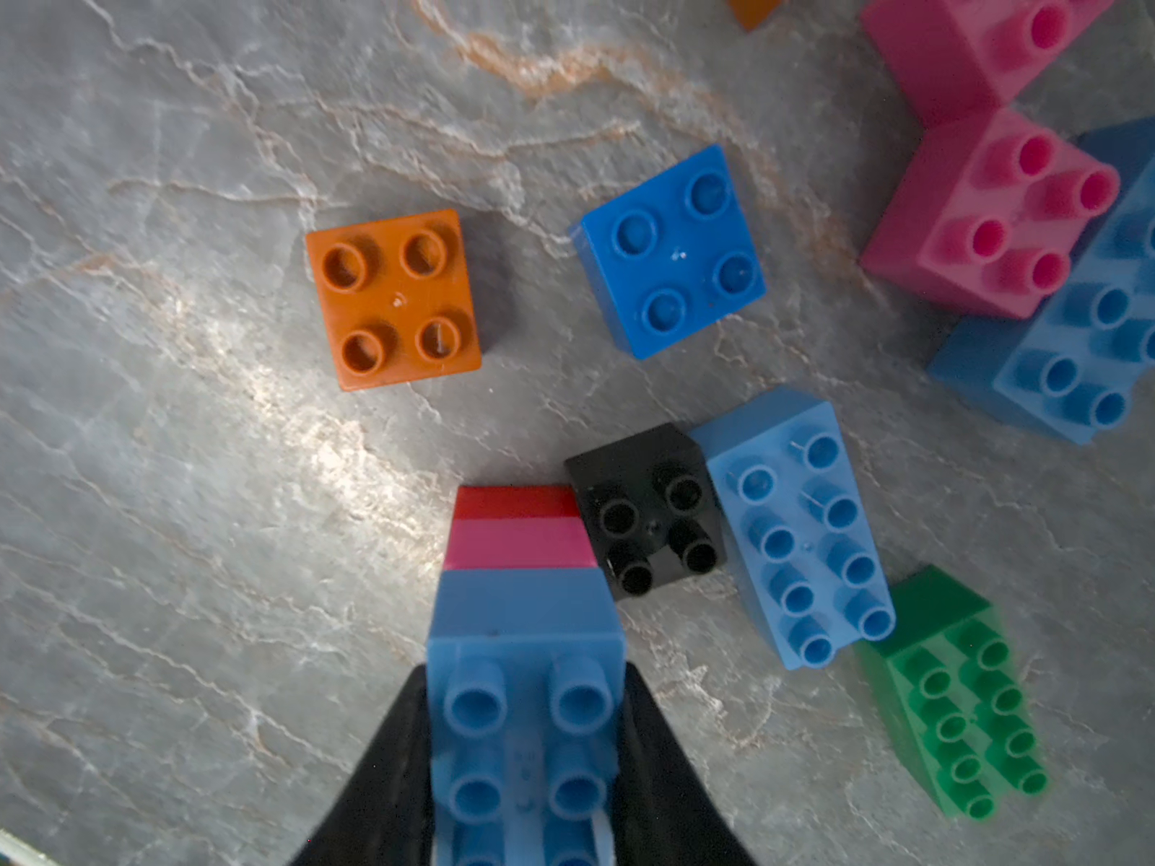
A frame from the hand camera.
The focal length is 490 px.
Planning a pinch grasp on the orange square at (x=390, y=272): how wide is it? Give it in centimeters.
3.1 centimeters
